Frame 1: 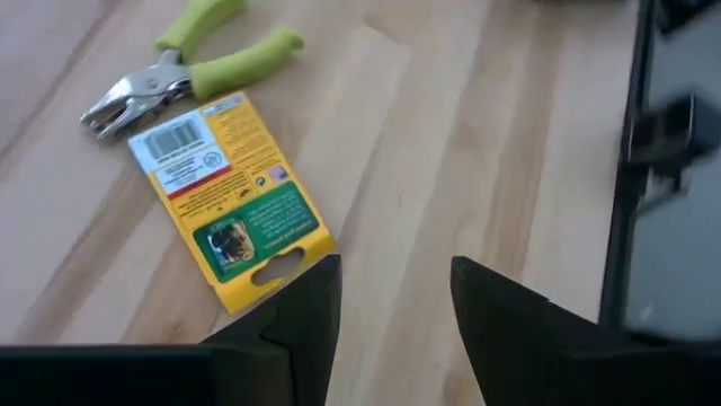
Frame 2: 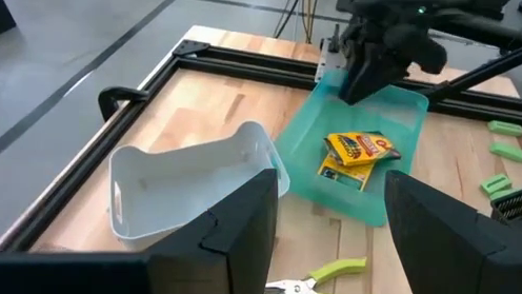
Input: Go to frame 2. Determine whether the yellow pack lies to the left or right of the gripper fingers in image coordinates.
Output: right
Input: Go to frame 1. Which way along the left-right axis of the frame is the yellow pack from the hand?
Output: left
